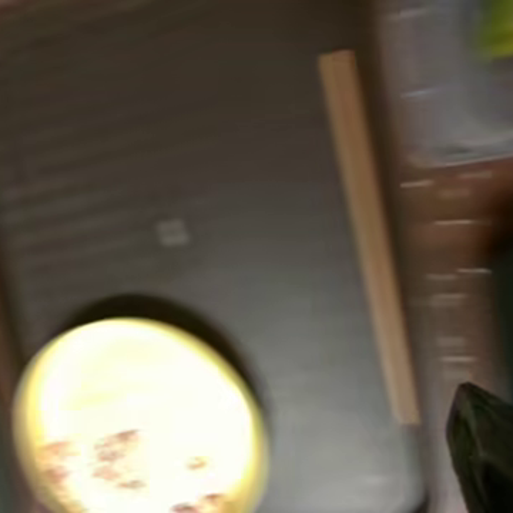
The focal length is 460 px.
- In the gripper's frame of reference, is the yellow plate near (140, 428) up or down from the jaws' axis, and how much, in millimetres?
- Go 191 mm down.
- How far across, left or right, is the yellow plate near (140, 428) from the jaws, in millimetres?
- Best guess: 56 mm left.
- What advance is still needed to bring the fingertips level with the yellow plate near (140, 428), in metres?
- 0.189 m ahead.
